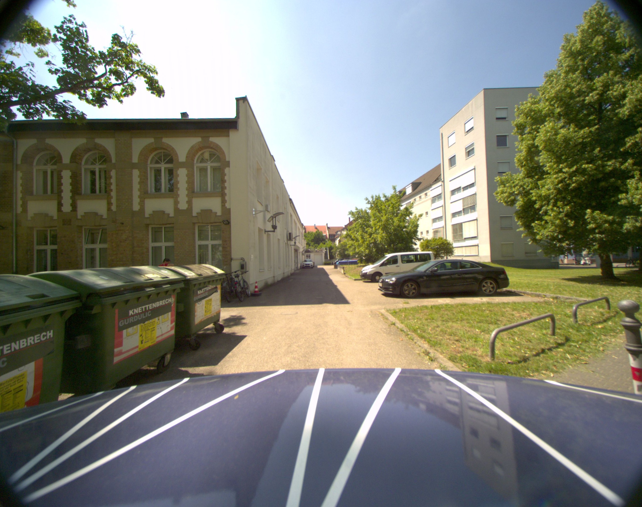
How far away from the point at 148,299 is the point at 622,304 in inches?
452

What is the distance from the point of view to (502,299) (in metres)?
8.00

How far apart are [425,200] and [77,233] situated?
39.8 m

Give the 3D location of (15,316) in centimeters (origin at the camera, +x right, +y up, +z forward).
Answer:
(-240, -47, 177)

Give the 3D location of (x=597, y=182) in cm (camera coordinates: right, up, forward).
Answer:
(1244, 333, 1017)

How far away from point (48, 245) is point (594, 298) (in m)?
23.6

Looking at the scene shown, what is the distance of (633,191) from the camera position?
8.72 metres

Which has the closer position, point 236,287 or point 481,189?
point 236,287

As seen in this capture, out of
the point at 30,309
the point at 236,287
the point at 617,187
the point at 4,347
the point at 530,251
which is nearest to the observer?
the point at 4,347

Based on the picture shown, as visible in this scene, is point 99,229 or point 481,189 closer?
point 99,229

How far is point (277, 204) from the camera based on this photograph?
18.4 metres

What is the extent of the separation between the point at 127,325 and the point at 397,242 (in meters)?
22.4

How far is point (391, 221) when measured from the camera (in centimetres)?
2422

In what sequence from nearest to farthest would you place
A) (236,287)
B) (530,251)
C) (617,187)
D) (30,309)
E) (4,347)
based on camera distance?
(4,347)
(30,309)
(236,287)
(617,187)
(530,251)

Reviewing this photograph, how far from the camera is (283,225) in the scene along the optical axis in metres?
19.9

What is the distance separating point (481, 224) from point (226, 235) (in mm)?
27989

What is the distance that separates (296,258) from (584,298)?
105 feet

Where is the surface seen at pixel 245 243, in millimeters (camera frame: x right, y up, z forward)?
(-3377, 523, 9881)

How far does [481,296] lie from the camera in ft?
25.8

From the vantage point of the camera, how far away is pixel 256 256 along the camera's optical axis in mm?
11141

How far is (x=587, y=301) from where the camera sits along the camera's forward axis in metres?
6.88

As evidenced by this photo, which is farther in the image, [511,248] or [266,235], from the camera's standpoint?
[511,248]

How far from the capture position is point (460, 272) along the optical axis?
8025 millimetres
